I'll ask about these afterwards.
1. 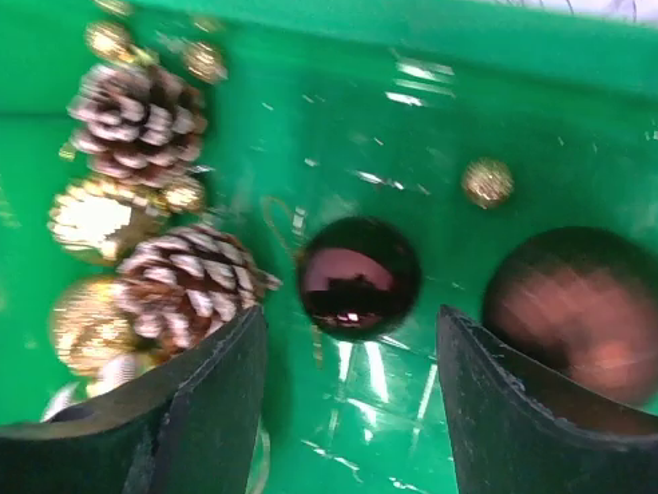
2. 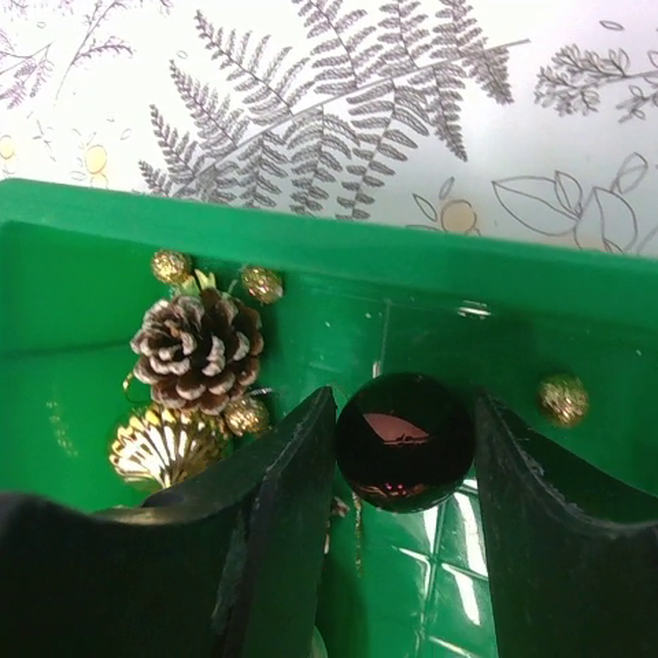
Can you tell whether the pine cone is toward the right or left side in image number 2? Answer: left
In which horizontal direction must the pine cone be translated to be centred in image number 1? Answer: right
